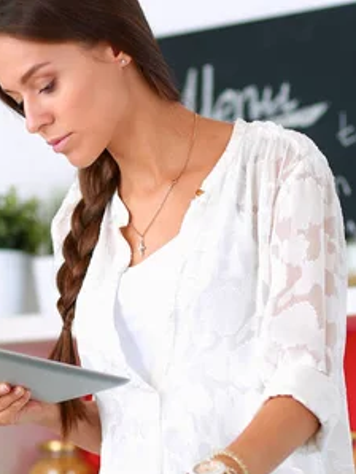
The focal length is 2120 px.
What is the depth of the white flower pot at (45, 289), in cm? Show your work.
Endpoints: (43, 255), (48, 316)
Actual size ≈ 13.2 cm
Size in pixels = √((48 - 43)² + (316 - 255)²) = 61 px
Distance from the camera = focal length · actual size / size in pixels = 2120 · 13.2 / 61 = 458.8 cm
